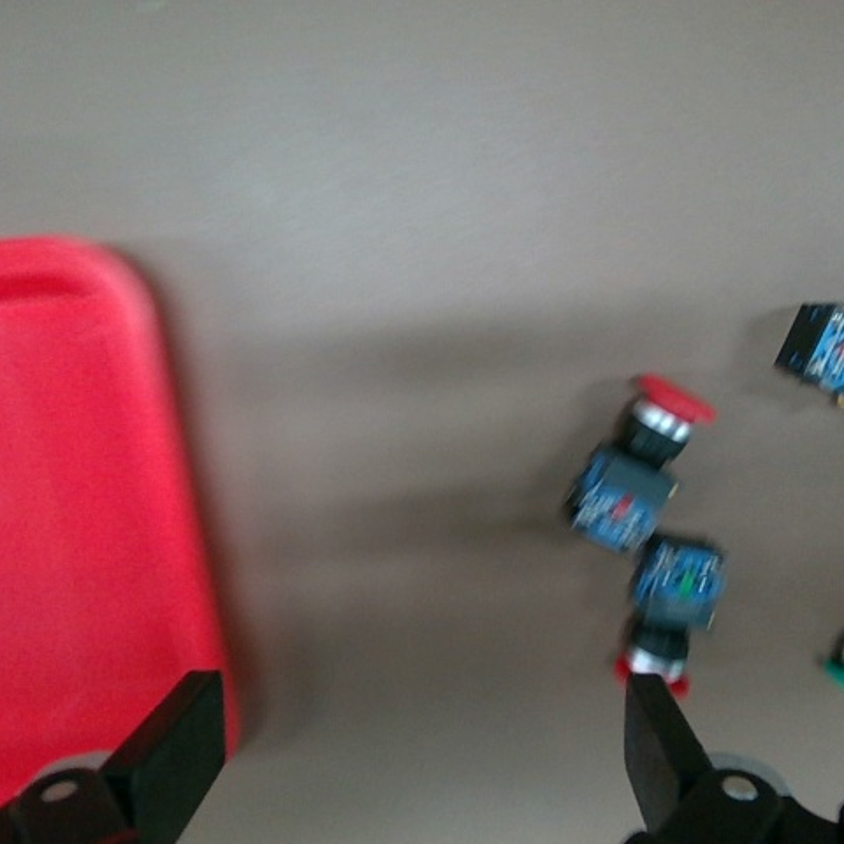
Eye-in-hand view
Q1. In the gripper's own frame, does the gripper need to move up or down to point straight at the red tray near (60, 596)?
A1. down

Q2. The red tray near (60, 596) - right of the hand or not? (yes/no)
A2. No

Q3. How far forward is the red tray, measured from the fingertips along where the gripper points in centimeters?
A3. 17

